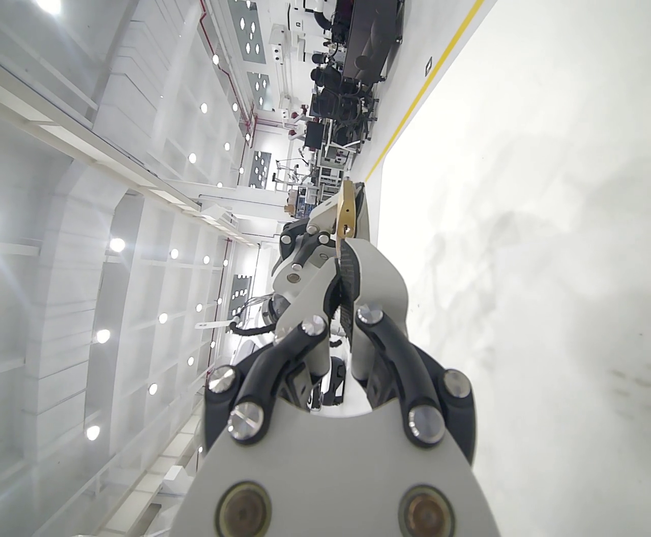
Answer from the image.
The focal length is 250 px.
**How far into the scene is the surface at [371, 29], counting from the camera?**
Around 294.1 centimetres.

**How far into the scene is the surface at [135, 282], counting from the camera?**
Around 361.9 centimetres.

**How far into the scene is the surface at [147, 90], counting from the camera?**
Around 342.3 centimetres.

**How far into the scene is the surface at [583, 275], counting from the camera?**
Around 14.3 centimetres.

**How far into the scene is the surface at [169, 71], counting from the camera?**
Around 378.6 centimetres.

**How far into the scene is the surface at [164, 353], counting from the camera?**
Around 448.8 centimetres.

